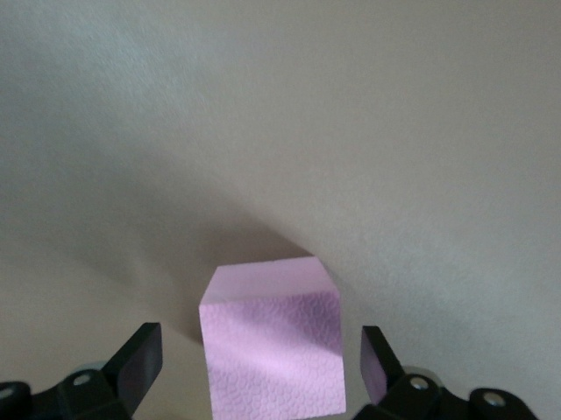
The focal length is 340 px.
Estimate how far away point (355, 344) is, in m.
0.216
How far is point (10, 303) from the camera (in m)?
0.199
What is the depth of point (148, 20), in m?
0.183
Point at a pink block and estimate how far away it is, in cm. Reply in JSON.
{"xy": [272, 314], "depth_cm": 14.4}
